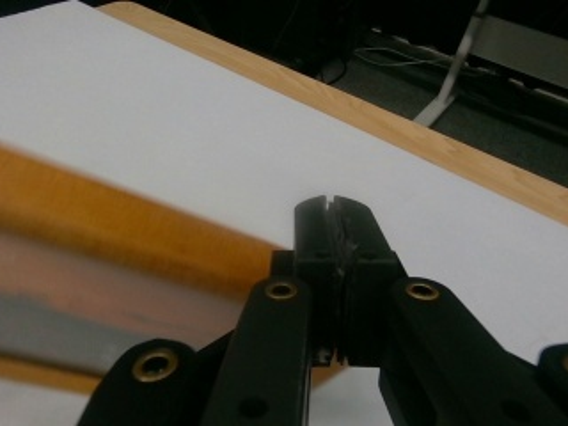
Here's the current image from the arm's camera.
Pixel [554, 274] — depth (centimeters)? Reply in plain English.
Answer: Pixel [554, 274] appears at a camera distance of 30.0 centimeters.
i need the depth for pixel [515, 75]
Measure in centimeters. Reply in plain English.
Answer: From the lens, pixel [515, 75] is about 185.1 centimeters away.
Who's farther from the camera here, pixel [391, 36] or pixel [354, 132]? Reply in plain English.
Answer: Between pixel [391, 36] and pixel [354, 132], the more distant from the lens is pixel [391, 36].
